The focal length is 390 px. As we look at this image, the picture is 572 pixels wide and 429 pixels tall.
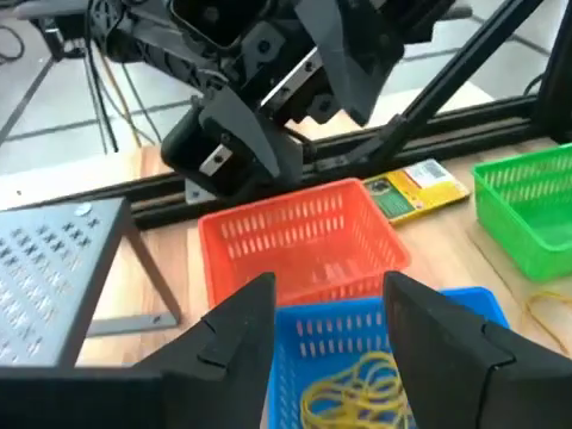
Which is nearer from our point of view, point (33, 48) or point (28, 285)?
point (28, 285)

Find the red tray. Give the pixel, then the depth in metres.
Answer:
[299, 238], 0.382 metres

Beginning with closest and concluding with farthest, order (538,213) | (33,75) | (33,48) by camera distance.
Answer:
1. (538,213)
2. (33,75)
3. (33,48)

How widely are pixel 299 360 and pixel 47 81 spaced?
3.64 m

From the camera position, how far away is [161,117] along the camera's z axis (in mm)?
2340

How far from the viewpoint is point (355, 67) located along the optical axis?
0.552 ft

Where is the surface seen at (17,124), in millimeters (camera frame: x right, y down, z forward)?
(-1810, -607, 2630)

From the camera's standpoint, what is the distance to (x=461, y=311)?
3.07 inches

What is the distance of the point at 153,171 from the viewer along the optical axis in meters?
0.51

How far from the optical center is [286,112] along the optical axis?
0.23 metres

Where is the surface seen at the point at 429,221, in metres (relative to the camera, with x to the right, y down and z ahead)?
(0.146, 0.007, 0.388)

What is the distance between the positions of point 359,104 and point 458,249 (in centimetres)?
25.4

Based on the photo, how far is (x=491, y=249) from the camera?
352mm

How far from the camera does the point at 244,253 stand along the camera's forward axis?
37.5 centimetres

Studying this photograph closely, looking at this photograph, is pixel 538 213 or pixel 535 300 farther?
pixel 538 213

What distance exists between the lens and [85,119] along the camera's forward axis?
256.5 cm

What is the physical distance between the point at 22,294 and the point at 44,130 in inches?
110.18

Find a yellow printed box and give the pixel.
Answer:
(412,190)

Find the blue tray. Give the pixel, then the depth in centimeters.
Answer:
(324, 334), 27.7 centimeters

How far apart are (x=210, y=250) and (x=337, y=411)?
15.6cm
